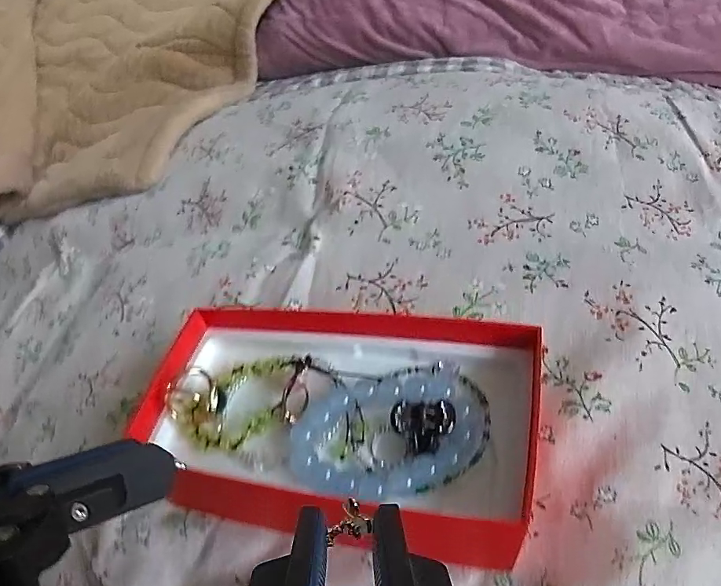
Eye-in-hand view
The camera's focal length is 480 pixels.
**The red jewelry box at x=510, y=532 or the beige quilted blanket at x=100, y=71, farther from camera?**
The beige quilted blanket

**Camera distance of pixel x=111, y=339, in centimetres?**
33.8cm

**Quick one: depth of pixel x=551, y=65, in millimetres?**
508mm

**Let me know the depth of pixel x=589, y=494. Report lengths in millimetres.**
187mm

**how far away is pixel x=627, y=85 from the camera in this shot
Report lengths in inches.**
16.8in

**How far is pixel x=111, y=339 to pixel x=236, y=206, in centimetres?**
15.8cm

